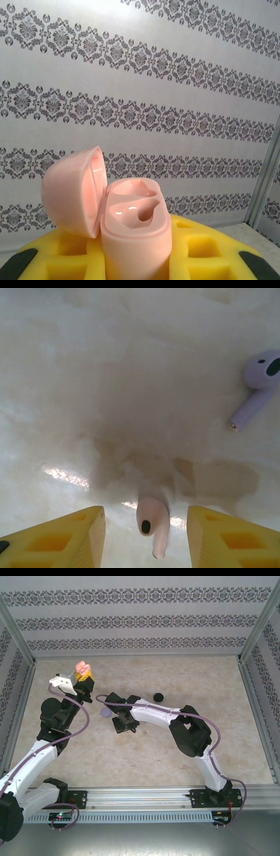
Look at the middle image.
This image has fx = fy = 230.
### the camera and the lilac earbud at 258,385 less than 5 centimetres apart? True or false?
false

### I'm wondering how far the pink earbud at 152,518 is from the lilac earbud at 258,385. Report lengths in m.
About 0.067 metres apart.

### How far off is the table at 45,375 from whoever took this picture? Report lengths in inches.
It's 3.8 inches away.

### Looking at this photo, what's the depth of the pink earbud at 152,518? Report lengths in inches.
3.8 inches or so.

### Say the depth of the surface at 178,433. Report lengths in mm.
Looks like 98 millimetres.

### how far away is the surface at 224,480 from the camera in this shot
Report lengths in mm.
Around 101 millimetres.

